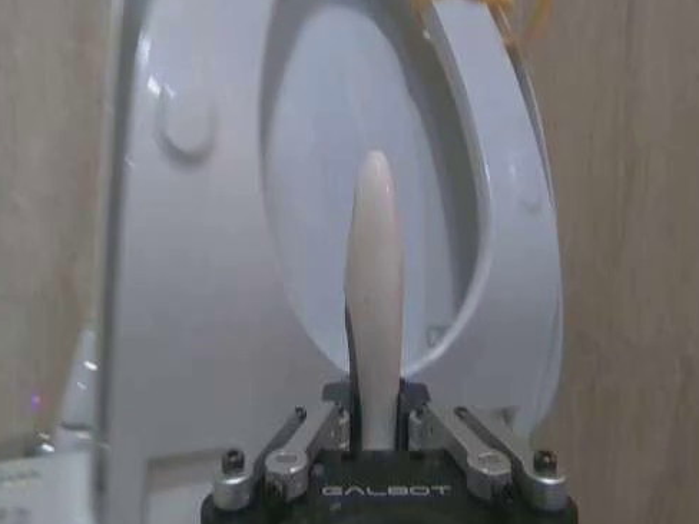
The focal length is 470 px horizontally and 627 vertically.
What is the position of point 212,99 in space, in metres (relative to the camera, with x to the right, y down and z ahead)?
(-0.087, -0.077, 0.292)

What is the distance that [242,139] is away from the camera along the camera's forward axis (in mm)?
301

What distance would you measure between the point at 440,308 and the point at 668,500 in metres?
0.409

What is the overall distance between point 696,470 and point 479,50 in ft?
1.553

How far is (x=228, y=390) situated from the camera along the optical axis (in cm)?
30.2

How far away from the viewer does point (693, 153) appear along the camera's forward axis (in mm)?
585

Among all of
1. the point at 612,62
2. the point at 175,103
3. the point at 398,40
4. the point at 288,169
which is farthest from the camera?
the point at 612,62

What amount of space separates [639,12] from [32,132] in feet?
2.618

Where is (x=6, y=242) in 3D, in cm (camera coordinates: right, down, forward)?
(-35.6, -1.5, 47.9)

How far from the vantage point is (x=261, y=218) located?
0.299 meters

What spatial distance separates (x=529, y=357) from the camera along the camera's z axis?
41.6 cm

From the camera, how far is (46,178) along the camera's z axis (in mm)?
499

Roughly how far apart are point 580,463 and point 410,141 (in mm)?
489

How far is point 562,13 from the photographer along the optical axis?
77.8 cm

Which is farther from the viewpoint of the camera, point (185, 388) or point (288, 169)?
point (288, 169)

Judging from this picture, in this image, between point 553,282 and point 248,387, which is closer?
point 248,387

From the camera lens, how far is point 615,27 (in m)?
0.692
